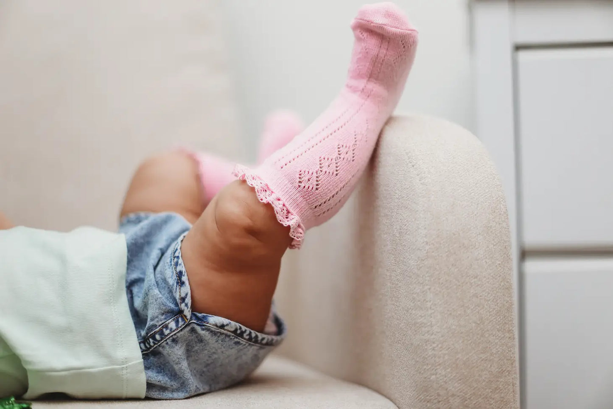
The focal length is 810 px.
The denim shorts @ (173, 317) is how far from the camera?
25.1 inches
